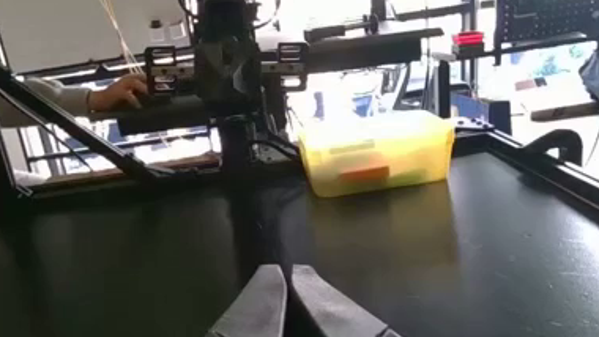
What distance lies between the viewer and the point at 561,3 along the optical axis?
2.314 meters

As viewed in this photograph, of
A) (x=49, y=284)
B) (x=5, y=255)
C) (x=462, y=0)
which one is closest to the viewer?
(x=49, y=284)

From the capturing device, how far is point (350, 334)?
0.073 m

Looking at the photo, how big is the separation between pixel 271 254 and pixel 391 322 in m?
0.159

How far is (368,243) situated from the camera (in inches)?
20.51

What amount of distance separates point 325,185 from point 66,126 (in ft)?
1.226

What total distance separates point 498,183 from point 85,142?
547 millimetres

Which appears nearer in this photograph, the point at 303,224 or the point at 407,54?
the point at 303,224

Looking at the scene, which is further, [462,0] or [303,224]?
[462,0]

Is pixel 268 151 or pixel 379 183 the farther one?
pixel 268 151

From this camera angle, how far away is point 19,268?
1.755 feet

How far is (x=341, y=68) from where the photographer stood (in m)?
1.153

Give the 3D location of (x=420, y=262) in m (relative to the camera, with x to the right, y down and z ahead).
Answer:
(0.108, 0.086, 0.478)

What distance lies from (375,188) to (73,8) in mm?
2408

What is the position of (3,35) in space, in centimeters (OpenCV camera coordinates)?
(-153.7, -69.7, 253.9)

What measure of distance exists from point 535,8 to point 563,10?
0.122 m

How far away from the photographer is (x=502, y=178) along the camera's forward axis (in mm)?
654

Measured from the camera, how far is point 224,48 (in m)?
0.548

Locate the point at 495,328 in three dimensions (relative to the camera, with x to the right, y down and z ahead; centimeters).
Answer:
(13.9, 11.5, 37.8)

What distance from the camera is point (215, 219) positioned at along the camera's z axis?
615 millimetres

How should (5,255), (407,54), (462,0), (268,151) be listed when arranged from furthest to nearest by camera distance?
(462,0) > (407,54) > (268,151) > (5,255)

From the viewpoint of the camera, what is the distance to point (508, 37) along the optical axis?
2.339 metres

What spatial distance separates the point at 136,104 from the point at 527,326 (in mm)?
754
